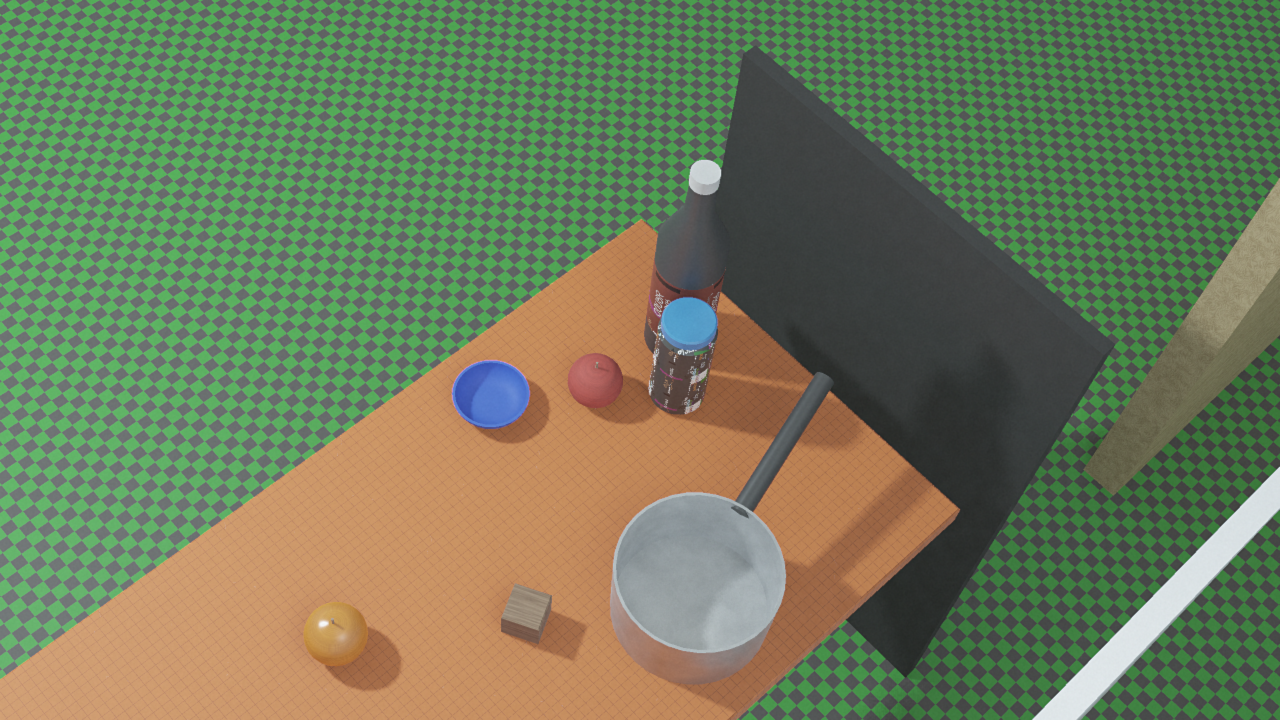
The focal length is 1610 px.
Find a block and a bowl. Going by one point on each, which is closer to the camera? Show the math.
Block: at (526, 613), depth ≈ 159.9 cm
Bowl: at (490, 394), depth ≈ 176.5 cm
Comparison: 159.9 < 176.5
Closer to the camera: block
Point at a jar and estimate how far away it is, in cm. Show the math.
Location: (683, 355)
Opposite edges: (654, 351), (711, 360)
Apparent size = √((711 - 654)² + (360 - 351)²) = 58 px
Actual size ≈ 6.1 cm
Distance = focal length × actual size / apparent size = 1610 × 6.1 / 58 = 169.3 cm
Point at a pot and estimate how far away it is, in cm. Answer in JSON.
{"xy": [705, 571], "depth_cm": 167.5}
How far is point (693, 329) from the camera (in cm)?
165.4
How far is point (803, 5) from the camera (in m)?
3.167
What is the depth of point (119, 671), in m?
1.580
